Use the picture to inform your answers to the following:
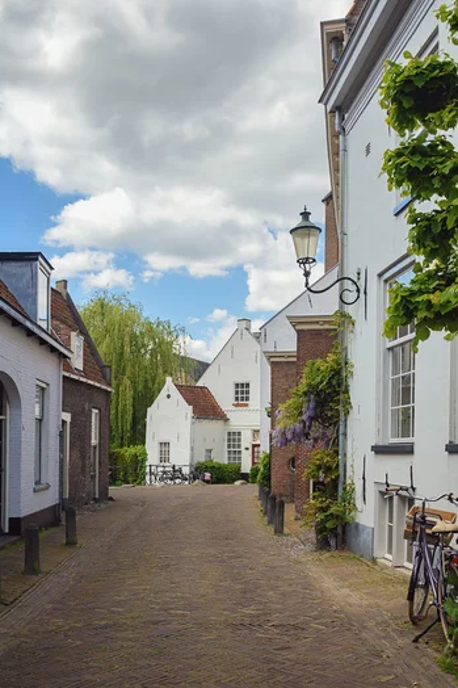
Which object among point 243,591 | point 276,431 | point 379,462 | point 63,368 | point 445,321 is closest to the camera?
point 445,321

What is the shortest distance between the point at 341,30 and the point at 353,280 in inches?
221

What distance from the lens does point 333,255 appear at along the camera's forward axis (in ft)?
82.7

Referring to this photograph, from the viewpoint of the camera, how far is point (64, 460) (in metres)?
19.2

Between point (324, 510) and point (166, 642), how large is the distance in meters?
6.11

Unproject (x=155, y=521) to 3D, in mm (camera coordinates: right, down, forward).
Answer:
(-1697, 4106, 17639)

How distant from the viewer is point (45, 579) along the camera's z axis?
9.69 m

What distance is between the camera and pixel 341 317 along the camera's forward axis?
12.4 m

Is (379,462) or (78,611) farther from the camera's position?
(379,462)

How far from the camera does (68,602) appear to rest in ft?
27.2

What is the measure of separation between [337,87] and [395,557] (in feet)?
23.7

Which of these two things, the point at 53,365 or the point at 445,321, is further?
the point at 53,365

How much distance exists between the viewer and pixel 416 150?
18.3 feet

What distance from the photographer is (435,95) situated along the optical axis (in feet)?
18.9

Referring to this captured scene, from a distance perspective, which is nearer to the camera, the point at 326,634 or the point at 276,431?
the point at 326,634

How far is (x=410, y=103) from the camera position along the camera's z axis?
5.72 m

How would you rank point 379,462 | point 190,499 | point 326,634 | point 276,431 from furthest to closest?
point 190,499 → point 276,431 → point 379,462 → point 326,634

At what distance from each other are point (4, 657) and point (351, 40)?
9172mm

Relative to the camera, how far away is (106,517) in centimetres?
1862

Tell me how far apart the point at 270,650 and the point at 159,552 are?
6.25 meters

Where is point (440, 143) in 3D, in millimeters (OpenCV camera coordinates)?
(1549, -1466, 5648)

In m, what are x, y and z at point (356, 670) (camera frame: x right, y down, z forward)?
(0.94, 2.41, 5.60)

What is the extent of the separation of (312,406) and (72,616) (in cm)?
618
